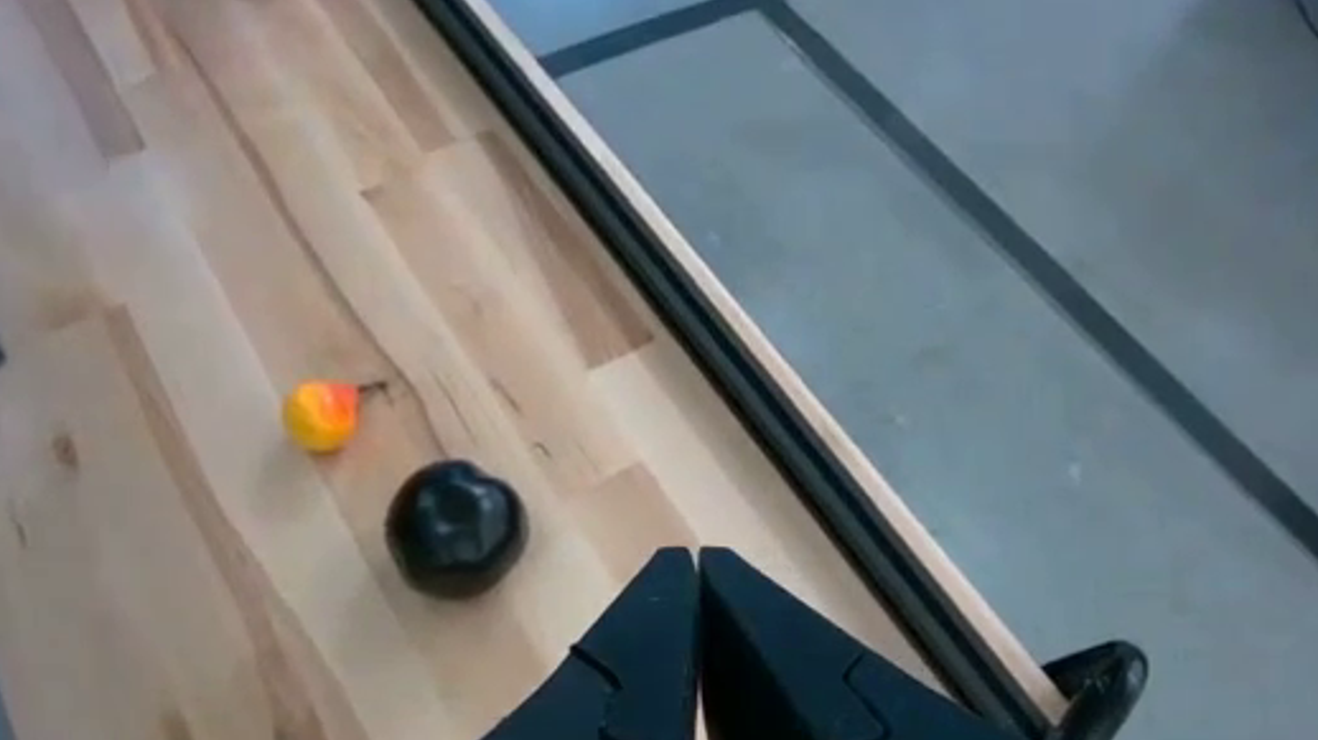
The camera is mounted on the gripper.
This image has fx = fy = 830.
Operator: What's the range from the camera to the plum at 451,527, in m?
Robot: 0.328 metres.
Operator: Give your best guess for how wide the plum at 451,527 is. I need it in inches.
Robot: 2.2 inches.
